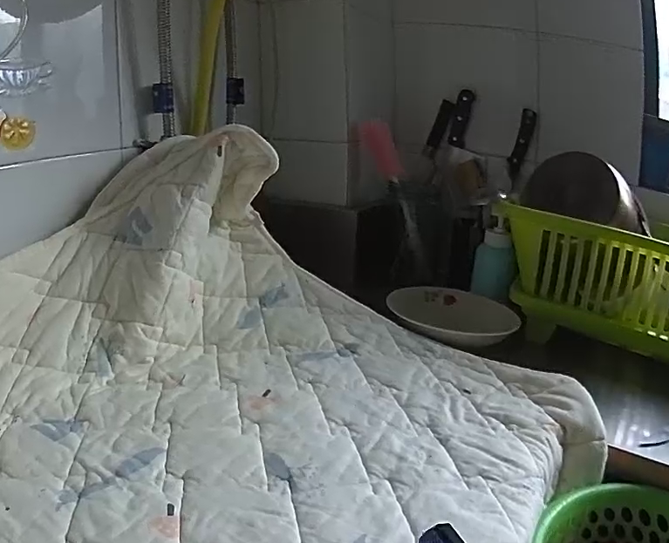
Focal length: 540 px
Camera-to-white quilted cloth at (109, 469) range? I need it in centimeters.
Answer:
Around 35.7 cm
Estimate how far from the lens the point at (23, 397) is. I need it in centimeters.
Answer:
Around 42.9 cm
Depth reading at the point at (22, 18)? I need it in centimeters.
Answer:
Around 47.0 cm
